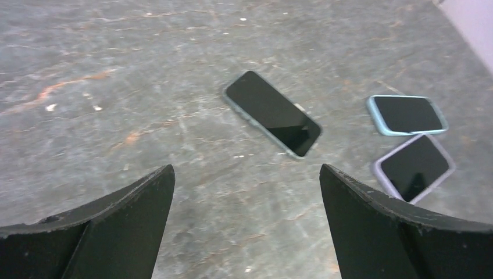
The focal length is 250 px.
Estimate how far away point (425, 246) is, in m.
0.061
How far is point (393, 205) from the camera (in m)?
0.088
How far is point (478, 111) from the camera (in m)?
0.530
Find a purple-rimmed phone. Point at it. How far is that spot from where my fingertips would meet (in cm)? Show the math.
Where the fingertips would meet: at (247, 171), depth ≈ 14.9 cm
Purple-rimmed phone: at (413, 168), depth ≈ 38.7 cm
Ahead = object depth - fingertip depth = 38.7 - 14.9 = 23.8 cm
Right of the fingertips ≈ 25.5 cm
Down from the fingertips ≈ 2.6 cm
Total distance = sqrt(ahead^2 + right^2 + down^2) = sqrt(23.8^2 + 25.5^2 + 2.6^2) = 35.0 cm
